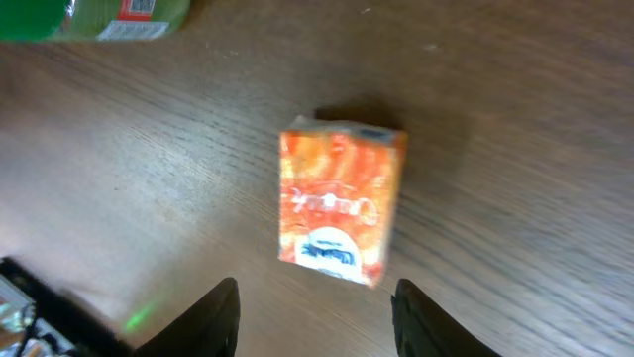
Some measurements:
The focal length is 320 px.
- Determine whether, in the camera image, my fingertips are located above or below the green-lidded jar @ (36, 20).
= below
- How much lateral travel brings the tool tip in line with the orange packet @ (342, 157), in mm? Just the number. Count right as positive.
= 11
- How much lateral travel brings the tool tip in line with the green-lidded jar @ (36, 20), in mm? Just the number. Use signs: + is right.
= -97
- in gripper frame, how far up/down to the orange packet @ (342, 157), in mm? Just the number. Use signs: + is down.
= -23
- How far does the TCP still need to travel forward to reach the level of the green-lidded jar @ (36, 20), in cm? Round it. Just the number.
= 5
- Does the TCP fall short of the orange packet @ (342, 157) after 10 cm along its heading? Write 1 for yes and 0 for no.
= 0
